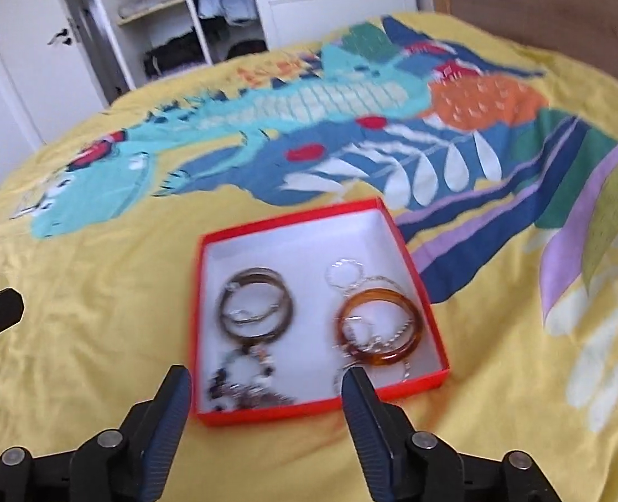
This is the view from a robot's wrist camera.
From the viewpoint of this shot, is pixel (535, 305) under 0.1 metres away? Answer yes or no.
No.
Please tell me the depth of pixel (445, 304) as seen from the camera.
0.299 metres.
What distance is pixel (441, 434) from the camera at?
0.211 metres.
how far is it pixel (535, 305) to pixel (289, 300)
0.235 metres.
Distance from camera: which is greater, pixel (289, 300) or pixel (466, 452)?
Pixel (289, 300).
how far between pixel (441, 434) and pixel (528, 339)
0.109 metres.
